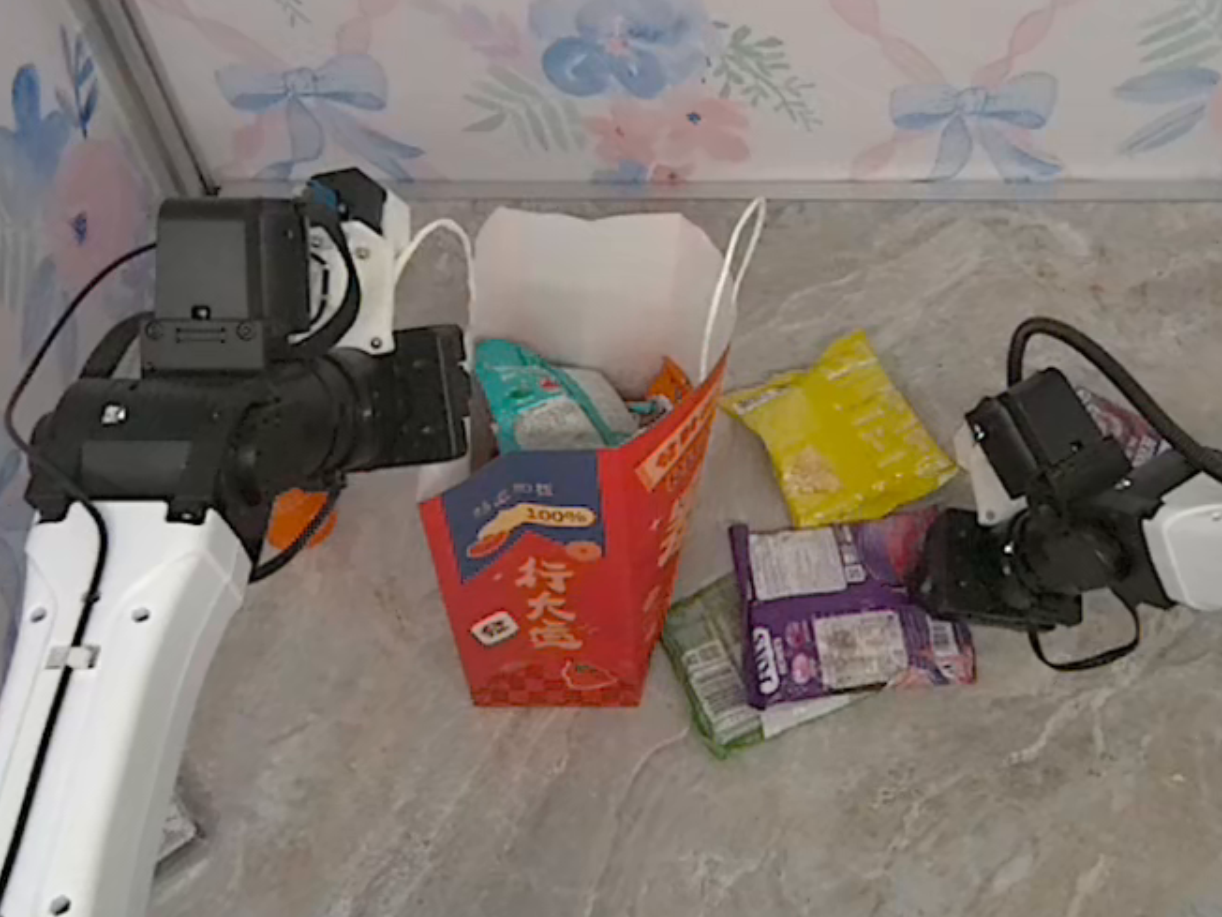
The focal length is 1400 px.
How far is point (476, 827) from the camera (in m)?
0.883
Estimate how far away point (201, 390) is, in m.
0.522
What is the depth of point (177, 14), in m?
1.124
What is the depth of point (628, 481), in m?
0.763
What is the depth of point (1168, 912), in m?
0.850
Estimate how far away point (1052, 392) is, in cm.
79.1
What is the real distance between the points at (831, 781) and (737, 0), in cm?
60.2
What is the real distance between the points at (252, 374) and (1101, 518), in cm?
42.1
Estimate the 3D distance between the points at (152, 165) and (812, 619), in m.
0.707
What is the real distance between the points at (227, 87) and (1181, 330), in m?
0.823
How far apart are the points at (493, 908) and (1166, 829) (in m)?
0.421
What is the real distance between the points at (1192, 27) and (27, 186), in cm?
90.4
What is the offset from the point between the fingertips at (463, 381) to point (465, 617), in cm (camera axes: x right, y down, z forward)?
-1.0, 14.1, 4.8
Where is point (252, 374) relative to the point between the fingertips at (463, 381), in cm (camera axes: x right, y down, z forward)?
-3.7, -1.0, -21.4
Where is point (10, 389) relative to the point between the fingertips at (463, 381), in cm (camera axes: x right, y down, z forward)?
-12.9, -0.4, -22.4
